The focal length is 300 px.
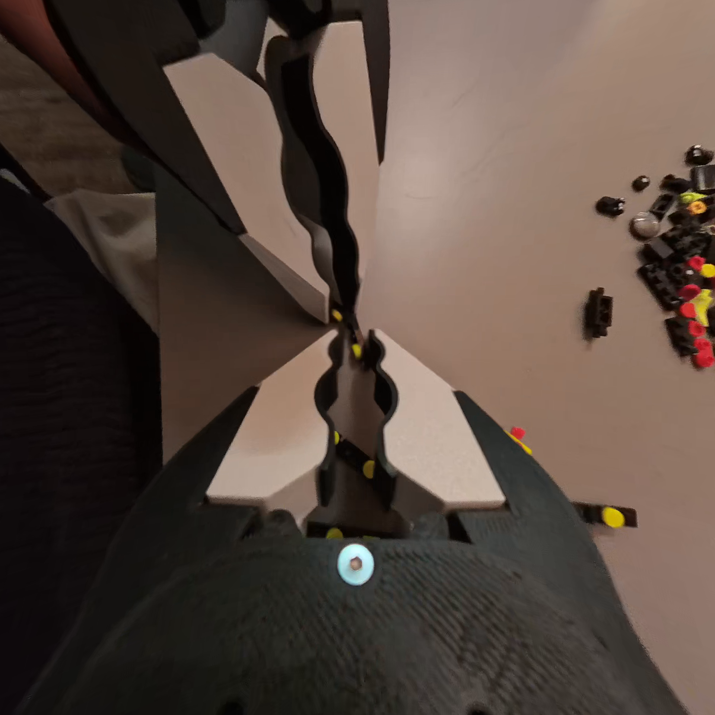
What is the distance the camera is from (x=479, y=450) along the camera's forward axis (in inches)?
2.94

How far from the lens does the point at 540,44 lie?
0.19 metres

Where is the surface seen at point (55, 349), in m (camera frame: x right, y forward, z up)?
(-0.127, 0.127, 0.004)

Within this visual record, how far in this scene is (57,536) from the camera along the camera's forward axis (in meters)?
0.11

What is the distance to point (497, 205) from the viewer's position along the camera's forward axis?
0.565 ft

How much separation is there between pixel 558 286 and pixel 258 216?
160mm

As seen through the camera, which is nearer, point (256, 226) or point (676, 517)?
point (256, 226)

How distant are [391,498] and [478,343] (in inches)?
4.35

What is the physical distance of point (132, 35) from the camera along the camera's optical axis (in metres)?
0.06

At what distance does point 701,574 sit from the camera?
0.15m

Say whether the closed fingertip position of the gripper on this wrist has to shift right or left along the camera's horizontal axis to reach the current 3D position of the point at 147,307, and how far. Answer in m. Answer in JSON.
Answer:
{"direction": "left", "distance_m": 0.135}

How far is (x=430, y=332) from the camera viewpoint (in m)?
0.16

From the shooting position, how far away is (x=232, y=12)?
0.325 feet

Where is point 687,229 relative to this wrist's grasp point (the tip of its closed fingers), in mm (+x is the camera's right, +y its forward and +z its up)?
(181, 12, 56)

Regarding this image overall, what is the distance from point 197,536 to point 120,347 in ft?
0.42

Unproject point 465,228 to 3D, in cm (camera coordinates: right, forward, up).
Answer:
(6.1, 16.9, 7.3)

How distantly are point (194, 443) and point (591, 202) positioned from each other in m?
0.23

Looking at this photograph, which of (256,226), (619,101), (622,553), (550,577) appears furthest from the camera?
(619,101)

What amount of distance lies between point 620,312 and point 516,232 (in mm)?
72

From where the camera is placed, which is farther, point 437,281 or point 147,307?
point 147,307

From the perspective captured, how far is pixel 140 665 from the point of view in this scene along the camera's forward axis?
40 millimetres

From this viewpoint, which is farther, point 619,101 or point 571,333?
point 619,101

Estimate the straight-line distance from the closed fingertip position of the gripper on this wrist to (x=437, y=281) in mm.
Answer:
53

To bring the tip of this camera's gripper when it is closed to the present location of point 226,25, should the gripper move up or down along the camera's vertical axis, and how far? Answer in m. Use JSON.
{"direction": "up", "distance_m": 0.095}

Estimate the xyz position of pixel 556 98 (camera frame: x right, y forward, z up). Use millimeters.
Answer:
(122, 184, 159)

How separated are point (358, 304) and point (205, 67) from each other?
0.328 feet

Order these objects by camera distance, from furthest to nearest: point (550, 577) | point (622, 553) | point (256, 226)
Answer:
point (622, 553) → point (256, 226) → point (550, 577)
